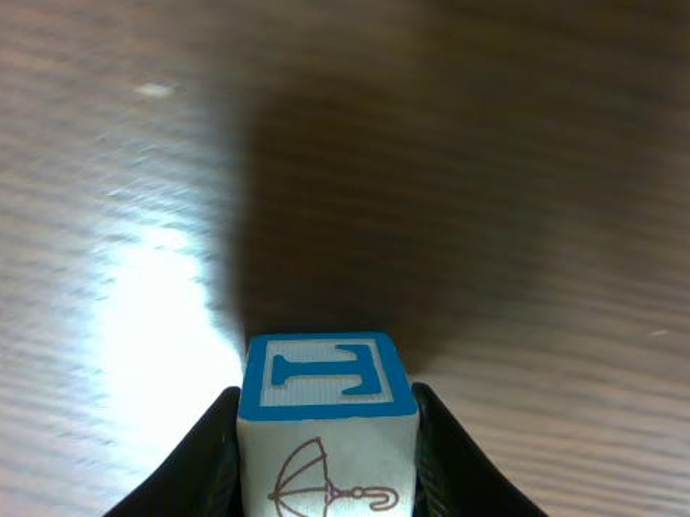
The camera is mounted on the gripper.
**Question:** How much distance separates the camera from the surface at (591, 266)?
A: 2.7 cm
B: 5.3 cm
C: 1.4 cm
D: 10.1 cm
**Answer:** D

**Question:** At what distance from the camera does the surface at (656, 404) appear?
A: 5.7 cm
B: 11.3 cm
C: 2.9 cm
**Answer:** B

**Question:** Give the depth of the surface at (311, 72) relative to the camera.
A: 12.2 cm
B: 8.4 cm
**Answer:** B

